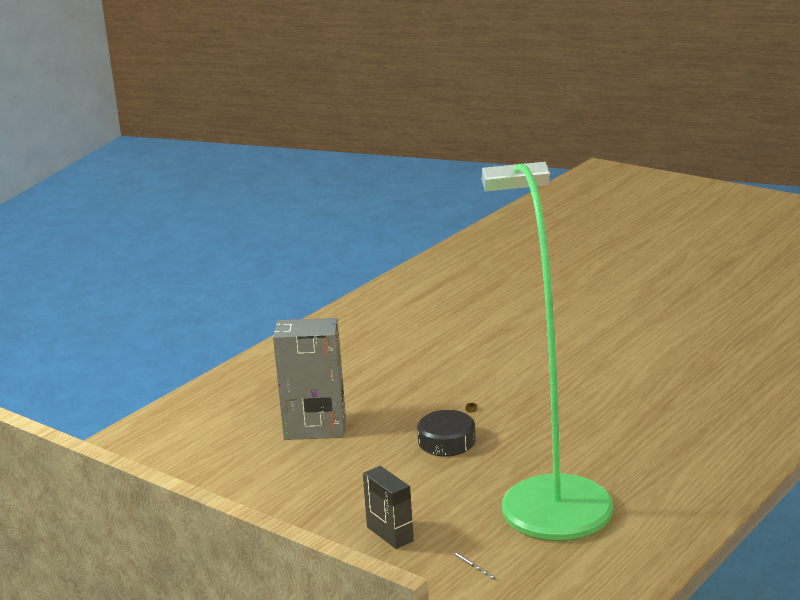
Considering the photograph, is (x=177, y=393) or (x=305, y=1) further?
(x=305, y=1)

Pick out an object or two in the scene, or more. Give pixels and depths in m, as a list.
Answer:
- box (310, 378): 2.122 m

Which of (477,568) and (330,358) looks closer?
(477,568)

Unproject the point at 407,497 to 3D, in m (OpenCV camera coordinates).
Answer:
(0.010, 0.256, 1.869)

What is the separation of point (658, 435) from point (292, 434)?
0.541 m

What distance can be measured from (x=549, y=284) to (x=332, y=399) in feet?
1.460

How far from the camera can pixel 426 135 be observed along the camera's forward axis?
17.503 ft

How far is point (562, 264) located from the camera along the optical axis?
271.2 cm

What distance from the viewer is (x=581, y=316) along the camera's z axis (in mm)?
2500

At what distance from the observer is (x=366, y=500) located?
191.6cm

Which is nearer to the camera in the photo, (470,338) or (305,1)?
(470,338)

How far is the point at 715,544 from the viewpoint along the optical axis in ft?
6.085

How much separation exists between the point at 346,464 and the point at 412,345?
0.392 meters

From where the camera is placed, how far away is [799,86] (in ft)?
15.565

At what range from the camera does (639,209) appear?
9.672 ft

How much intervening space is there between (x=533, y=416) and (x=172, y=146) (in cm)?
375.1

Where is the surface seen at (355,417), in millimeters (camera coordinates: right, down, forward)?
(-68, 180, 2218)

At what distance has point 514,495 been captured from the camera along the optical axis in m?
1.956
